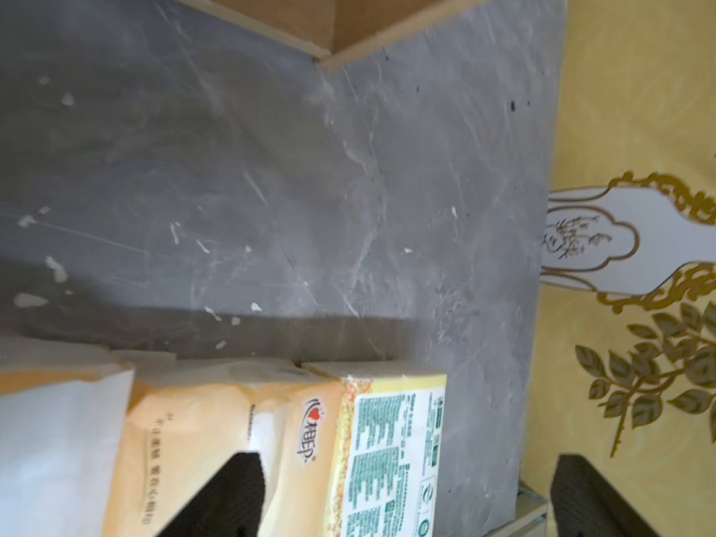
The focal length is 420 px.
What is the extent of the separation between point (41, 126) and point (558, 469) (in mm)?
217

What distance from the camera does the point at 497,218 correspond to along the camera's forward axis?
40.8 centimetres

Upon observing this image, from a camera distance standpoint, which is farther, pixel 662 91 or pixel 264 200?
pixel 662 91

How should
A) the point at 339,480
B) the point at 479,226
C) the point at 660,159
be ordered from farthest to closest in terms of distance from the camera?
the point at 660,159 > the point at 479,226 > the point at 339,480

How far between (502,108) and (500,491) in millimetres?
375

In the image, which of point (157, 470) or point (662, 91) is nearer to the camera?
point (157, 470)

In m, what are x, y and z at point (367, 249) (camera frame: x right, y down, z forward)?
(0.009, -0.013, 0.298)

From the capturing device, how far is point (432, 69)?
332 mm

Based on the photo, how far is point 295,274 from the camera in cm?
26.1

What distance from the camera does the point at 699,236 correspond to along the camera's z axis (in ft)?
1.380

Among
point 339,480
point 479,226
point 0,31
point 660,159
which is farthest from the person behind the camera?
point 660,159

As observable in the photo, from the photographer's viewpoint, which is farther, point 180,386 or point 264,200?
point 264,200

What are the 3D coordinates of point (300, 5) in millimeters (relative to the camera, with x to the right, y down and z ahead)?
(-31, -138, 228)

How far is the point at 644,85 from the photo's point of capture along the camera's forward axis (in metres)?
0.478

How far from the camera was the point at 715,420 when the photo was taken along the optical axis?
1.297ft

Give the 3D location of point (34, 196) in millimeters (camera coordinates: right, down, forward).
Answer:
(-129, -28, 181)

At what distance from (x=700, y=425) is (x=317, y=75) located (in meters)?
0.487

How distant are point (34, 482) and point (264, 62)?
7.96 inches

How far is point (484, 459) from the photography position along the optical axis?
41.3 centimetres

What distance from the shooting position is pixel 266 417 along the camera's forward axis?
19.7 cm

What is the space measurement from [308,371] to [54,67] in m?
0.172

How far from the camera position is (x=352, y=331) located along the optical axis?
29.3 centimetres

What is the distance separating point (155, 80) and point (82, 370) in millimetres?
128
